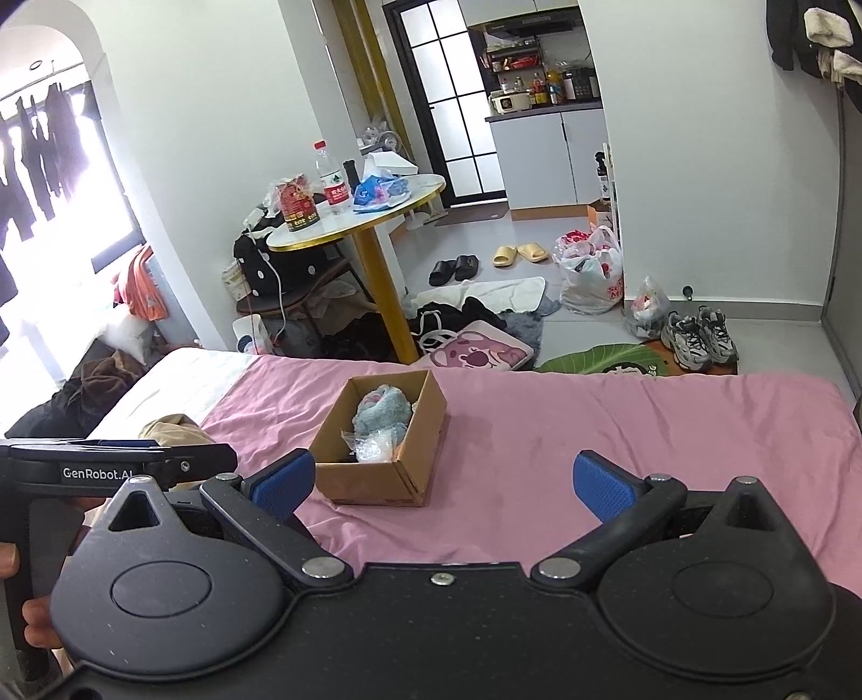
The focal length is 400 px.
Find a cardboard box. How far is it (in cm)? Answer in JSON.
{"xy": [380, 480], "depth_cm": 48.2}
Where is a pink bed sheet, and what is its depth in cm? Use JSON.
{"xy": [593, 415], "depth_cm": 55.3}
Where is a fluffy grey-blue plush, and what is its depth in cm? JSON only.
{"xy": [380, 410], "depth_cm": 59.8}
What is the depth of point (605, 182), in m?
1.454
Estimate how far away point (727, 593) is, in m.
0.042
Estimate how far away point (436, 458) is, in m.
0.578
